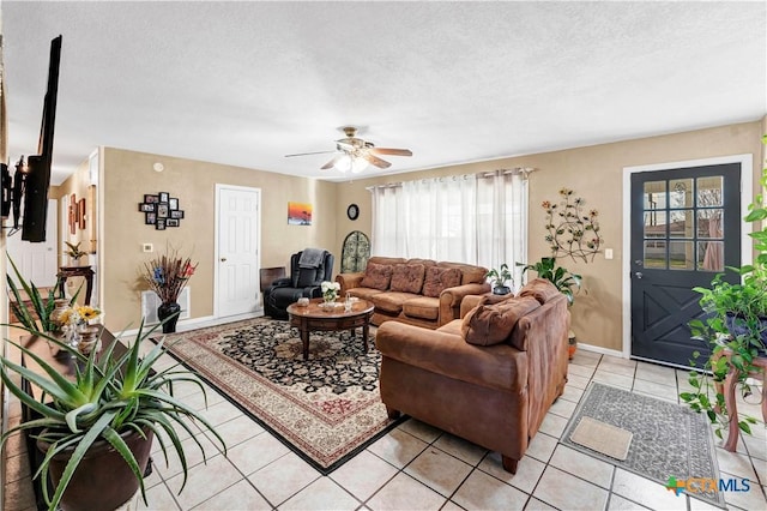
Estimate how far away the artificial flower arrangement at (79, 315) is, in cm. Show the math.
Edge pixels: (58, 317), (100, 313)
Actual size ≈ 27.5 cm
Size in the image = √((100 - 58)² + (317 - 313)²) = 42 px
Focal length ≈ 340 px
Distance from the camera = focal length · actual size / size in the image = 340 · 27.5 / 42 = 222.6 cm
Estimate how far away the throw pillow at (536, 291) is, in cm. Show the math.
Edge pixels: (526, 283), (561, 294)
Actual size ≈ 27.7 cm
Size in the image = √((561 - 526)² + (294 - 283)²) = 37 px
Distance from the camera = focal length · actual size / size in the image = 340 · 27.7 / 37 = 254.5 cm
